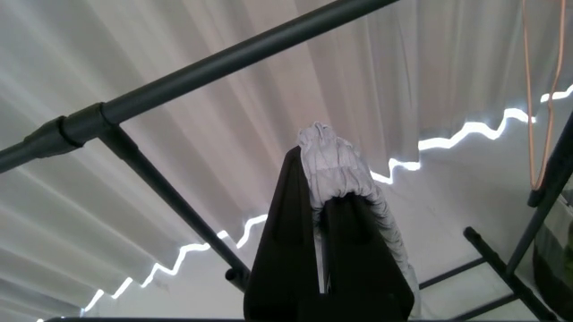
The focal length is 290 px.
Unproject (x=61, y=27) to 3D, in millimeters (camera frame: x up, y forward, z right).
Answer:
(339, 726, -560)

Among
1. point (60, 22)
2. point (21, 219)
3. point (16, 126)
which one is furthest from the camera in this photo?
point (21, 219)

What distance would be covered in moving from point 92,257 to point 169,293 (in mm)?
394

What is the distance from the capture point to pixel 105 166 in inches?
43.03

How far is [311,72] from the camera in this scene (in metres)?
1.072

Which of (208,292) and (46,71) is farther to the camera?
(208,292)

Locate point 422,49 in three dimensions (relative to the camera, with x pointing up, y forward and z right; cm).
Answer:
(43.1, 111.2, 53.0)

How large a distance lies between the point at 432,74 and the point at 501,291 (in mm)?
857

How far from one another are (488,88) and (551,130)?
1.239 feet

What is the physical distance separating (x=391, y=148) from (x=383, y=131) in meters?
0.151

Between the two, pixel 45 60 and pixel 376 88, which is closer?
pixel 45 60

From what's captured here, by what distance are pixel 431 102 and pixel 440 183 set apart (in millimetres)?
384

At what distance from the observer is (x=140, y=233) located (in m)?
1.352

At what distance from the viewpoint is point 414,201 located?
134.9 centimetres

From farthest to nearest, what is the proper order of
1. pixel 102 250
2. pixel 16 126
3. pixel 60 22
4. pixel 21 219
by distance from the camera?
pixel 102 250 → pixel 21 219 → pixel 16 126 → pixel 60 22

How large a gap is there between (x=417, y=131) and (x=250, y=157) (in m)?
0.783

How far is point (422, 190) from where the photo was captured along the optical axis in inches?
54.06

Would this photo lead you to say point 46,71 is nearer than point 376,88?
Yes

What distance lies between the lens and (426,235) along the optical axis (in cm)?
122.9

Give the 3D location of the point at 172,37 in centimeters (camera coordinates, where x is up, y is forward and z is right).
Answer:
(37.0, 86.0, -33.1)

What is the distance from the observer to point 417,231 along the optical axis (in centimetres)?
125.2

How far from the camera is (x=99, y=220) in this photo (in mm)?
1231

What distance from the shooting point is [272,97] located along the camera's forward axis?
110.4 centimetres
